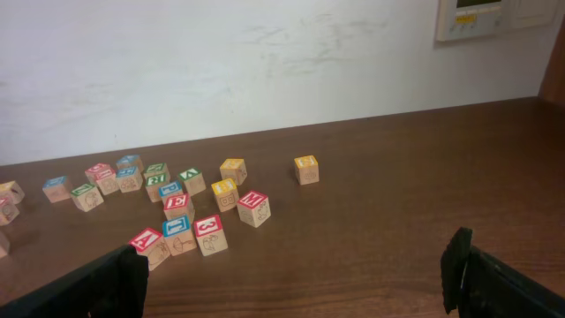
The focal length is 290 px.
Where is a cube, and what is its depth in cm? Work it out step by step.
Position in the image: (179, 238)
Opposite edges: (173, 219), (184, 251)
Apparent span = sqrt((184 - 173)**2 + (251 - 219)**2) = 34 px
Physical span ~ 4.1 cm
Distance from the camera = focal length * physical span / apparent span = 290 * 4.1 / 34 = 35.0 cm
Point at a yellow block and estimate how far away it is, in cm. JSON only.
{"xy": [222, 186], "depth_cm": 40.1}
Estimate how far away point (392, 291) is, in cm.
26.6
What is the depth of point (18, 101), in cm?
57.6
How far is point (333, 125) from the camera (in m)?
0.61
